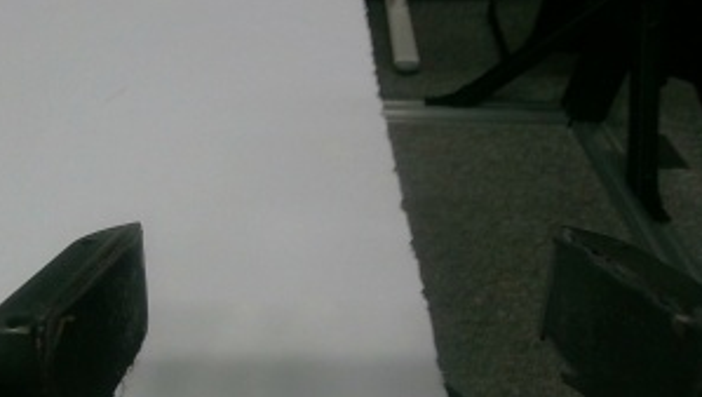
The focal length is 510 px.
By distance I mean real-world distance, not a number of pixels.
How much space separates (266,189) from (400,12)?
1.578m

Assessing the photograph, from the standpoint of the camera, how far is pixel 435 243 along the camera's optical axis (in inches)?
39.82

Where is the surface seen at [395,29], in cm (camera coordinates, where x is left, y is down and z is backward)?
(-12.7, -49.7, -156.3)

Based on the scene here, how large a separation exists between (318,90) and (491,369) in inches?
28.36

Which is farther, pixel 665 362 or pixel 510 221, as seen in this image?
pixel 510 221

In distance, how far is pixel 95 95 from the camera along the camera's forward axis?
21.7 centimetres

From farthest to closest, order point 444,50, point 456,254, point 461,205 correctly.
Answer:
point 444,50, point 461,205, point 456,254

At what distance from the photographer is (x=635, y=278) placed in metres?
0.078

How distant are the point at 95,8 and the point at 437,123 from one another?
1.078m

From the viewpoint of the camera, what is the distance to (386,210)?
176 mm

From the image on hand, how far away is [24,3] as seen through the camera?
0.922ft

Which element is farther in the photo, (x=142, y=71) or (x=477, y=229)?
(x=477, y=229)

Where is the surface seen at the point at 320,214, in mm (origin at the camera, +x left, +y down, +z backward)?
(11, 6, -172)

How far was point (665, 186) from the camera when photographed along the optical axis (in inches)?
45.76

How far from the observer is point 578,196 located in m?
1.136

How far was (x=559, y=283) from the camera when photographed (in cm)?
9.4

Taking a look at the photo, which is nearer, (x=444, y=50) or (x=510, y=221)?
(x=510, y=221)

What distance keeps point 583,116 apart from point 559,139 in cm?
9.9

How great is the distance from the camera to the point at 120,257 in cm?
8.1

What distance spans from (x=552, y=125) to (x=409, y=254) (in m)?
1.263

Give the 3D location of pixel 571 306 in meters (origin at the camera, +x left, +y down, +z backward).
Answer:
(-0.037, 0.018, -0.090)

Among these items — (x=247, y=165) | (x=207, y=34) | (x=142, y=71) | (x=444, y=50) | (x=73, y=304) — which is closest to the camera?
(x=73, y=304)

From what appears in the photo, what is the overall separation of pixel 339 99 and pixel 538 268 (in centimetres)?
85.3
